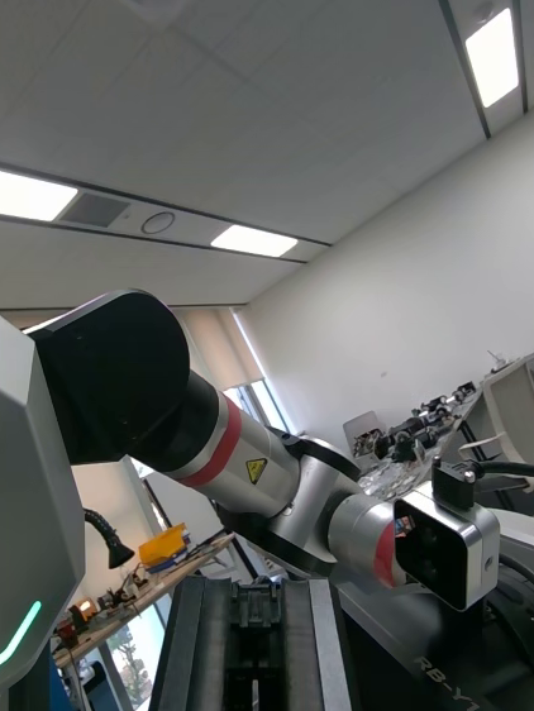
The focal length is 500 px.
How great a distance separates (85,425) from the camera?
0.988 feet

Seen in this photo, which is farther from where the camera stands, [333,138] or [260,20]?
[333,138]

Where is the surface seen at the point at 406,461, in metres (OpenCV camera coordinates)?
(0.778, 0.588, 2.776)

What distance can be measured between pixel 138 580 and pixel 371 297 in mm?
3344

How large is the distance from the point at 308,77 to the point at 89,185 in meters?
1.28

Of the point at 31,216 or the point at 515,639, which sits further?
the point at 31,216

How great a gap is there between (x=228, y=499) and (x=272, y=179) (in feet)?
10.64

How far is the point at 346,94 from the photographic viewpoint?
113.68 inches

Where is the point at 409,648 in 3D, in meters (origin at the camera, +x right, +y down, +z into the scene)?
(0.065, 0.133, 0.226)

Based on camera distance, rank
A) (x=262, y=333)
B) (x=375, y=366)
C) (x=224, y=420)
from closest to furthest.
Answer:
(x=224, y=420)
(x=375, y=366)
(x=262, y=333)

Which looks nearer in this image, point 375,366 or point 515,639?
point 515,639

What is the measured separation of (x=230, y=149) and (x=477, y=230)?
8.709ft

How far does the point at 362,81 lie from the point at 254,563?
3.56m

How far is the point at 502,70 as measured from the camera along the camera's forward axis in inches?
134.38

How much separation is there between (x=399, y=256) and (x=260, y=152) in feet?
7.49

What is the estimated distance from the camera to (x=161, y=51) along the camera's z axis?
2008mm

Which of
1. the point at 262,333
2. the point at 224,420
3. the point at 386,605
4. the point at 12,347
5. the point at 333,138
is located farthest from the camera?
the point at 262,333

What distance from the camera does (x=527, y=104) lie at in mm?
4105

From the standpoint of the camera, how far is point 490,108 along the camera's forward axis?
12.780 ft

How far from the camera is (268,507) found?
19.10 inches

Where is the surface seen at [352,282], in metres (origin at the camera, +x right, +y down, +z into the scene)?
(0.879, -0.752, 5.137)

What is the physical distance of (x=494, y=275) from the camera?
14.532 feet

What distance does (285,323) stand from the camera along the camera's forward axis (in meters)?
5.59
